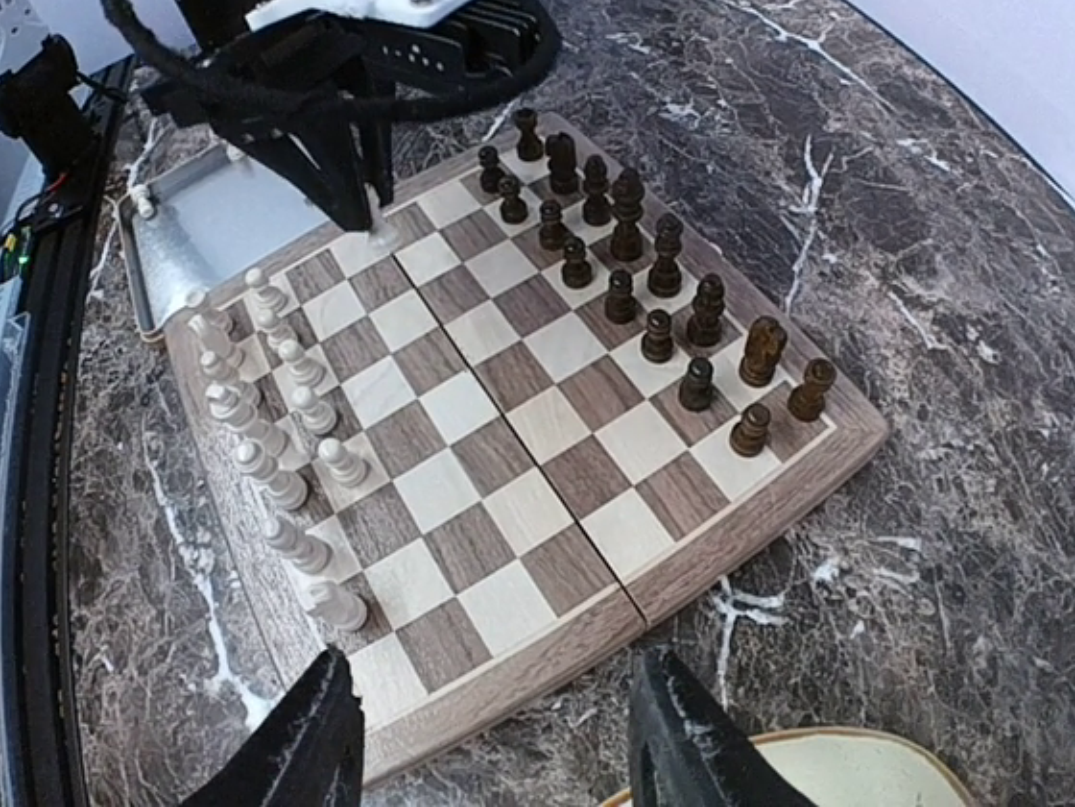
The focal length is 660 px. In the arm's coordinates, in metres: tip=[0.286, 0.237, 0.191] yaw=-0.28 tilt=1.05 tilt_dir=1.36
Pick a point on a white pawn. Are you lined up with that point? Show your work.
White pawn: pixel (338, 606)
Going straight down, the gripper lands at: (554, 720)
Error right in the picture ≈ -0.083 m
Error up in the picture ≈ 0.044 m
Picture right, in the arm's axes = (cos(yaw), sin(yaw)) = (cos(-0.28), sin(-0.28)) = (0.961, -0.276)
Picture up, in the arm's axes = (-sin(yaw), cos(yaw)) = (0.276, 0.961)
Move = error right × picture right + error up × picture up = -0.083 × (0.961, -0.276) + 0.044 × (0.276, 0.961) = (-0.068, 0.065) m
Target = tip + move = (0.286, 0.237) + (-0.068, 0.065) = (0.218, 0.302) m
Length of the move = √((-0.068)² + 0.065²) = 0.094 m
Lined up (within 0.02 m)? 0.094 ≥ 0.02, so no
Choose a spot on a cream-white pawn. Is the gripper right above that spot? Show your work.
Cream-white pawn: pixel (308, 552)
Going straight down, the gripper lands at: (554, 720)
Error right in the picture ≈ -0.098 m
Error up in the picture ≈ 0.066 m
Picture right, in the arm's axes = (cos(yaw), sin(yaw)) = (cos(-0.28), sin(-0.28)) = (0.961, -0.276)
Picture up, in the arm's axes = (-sin(yaw), cos(yaw)) = (0.276, 0.961)
Move = error right × picture right + error up × picture up = -0.098 × (0.961, -0.276) + 0.066 × (0.276, 0.961) = (-0.076, 0.090) m
Target = tip + move = (0.286, 0.237) + (-0.076, 0.090) = (0.210, 0.327) m
Length of the move = √((-0.076)² + 0.090²) = 0.118 m
Lined up (within 0.02 m)? 0.118 ≥ 0.02, so no
